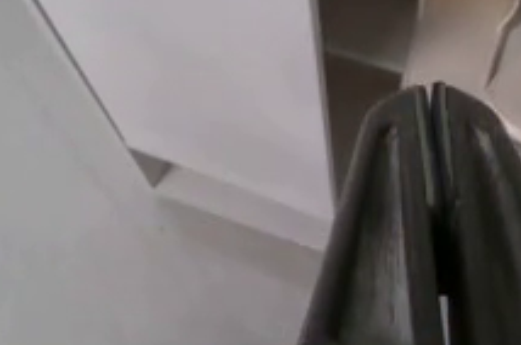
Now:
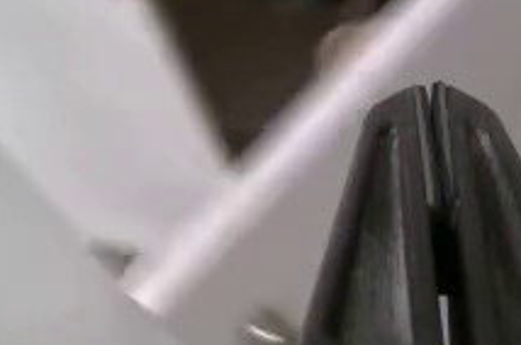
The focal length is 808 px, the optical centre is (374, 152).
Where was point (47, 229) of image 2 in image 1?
[81, 129]
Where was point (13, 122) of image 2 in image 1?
[101, 14]
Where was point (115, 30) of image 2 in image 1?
out of view
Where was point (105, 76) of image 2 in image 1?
out of view
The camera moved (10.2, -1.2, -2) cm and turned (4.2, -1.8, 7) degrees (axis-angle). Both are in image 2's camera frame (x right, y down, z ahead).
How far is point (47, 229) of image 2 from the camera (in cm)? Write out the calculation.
Match in image 1: (81, 129)
Lens distortion: small
Without the rotation = (81, 129) rotated by (-4.2, 1.8, -7) degrees = (112, 222)
Shift in x = 112 - 47 = 65 px
Pixels from centre = 112 - 374 = -262 px
Depth = (focal length * move right - pixels from centre * move ahead) / shift = (808 * 10.2 - (-262) * (-2)) / 65 = (8241.6 - 524) / 65 = 7717.6 / 65 = 118.7 cm
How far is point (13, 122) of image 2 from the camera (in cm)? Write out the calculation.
Match in image 1: (101, 14)
Lens distortion: small
Without the rotation = (101, 14) rotated by (-4.2, 1.8, -7) degrees = (120, 107)
Shift in x = 120 - 13 = 107 px
Pixels from centre = 120 - 374 = -254 px
Depth = (focal length * move right - pixels from centre * move ahead) / shift = (808 * 10.2 - (-254) * (-2)) / 107 = (8241.6 - 508) / 107 = 7733.6 / 107 = 72.3 cm
